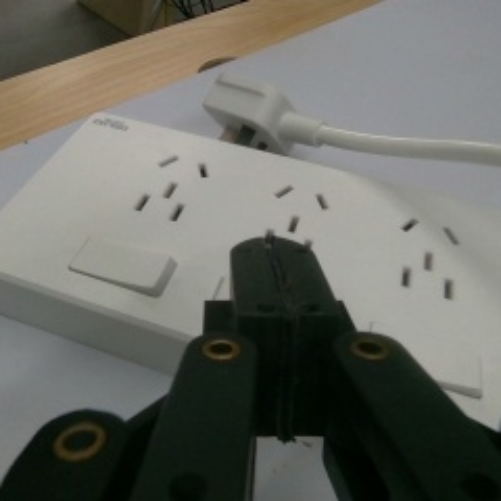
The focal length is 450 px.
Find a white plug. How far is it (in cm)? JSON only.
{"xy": [253, 107], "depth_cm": 17.9}
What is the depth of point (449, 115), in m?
0.243
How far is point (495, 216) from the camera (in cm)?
15.7
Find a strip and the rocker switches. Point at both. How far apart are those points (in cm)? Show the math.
Strip: pixel (218, 209), depth: about 15.2 cm
Rocker switches: pixel (124, 264), depth: about 13.3 cm
Difference across the image: about 3.2 cm
Depth difference = 15.2 - 13.3 = 1.9 cm
Straight-line distance = sqrt(difference across the image^2 + depth difference^2) = sqrt(3.2^2 + 1.9^2) = 3.7 cm
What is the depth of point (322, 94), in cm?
25.1
